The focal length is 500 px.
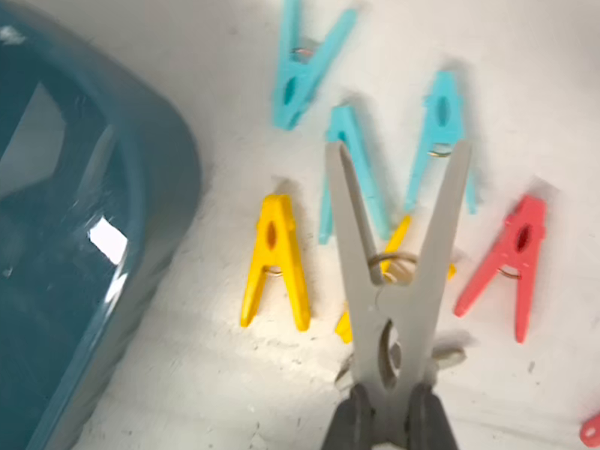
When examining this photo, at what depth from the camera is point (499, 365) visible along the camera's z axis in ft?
0.697

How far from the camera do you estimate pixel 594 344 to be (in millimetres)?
199

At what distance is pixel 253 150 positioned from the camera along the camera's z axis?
22.8 cm

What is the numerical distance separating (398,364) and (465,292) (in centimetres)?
11.6

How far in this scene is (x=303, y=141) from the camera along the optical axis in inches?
8.69

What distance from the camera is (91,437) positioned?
0.897ft

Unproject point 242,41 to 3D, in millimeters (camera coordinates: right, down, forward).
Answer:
(-24, -76, 222)

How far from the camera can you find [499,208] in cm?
20.1

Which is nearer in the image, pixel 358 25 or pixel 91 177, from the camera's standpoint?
pixel 358 25

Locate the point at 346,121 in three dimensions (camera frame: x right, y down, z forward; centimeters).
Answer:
(2.0, -4.1, 20.8)

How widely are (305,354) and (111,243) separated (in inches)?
3.89

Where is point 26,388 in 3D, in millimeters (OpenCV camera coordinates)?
(-120, 66, 274)

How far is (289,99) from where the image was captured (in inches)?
8.55

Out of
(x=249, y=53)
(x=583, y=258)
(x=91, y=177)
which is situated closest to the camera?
(x=583, y=258)

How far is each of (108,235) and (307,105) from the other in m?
0.106

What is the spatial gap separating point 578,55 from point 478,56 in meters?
0.040

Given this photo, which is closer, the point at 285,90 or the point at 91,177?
the point at 285,90

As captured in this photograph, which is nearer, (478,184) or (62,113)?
(478,184)

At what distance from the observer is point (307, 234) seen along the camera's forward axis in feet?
0.744

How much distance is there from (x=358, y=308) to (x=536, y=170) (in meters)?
0.126

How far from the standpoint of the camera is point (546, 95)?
7.35 inches

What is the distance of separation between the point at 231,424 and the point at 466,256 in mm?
126

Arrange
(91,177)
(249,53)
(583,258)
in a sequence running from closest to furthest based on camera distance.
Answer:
(583,258) < (249,53) < (91,177)
